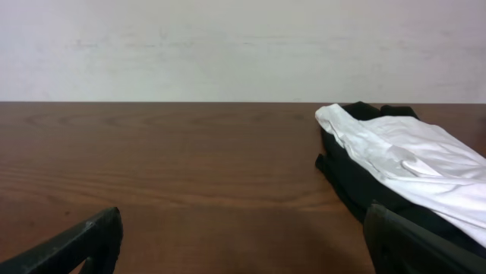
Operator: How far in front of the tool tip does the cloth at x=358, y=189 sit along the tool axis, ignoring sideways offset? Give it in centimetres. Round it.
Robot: 19 cm
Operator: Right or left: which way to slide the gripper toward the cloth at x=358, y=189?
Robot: right
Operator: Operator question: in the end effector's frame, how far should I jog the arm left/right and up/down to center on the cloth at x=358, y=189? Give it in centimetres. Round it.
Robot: 15 cm right / 13 cm down
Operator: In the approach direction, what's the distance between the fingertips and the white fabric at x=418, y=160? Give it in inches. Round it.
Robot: 10 in
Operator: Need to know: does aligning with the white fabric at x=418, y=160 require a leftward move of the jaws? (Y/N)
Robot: N
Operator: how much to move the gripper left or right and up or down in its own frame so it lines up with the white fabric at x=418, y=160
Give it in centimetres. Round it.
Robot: 26 cm right / 11 cm down
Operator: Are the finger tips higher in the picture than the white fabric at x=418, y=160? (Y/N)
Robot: N
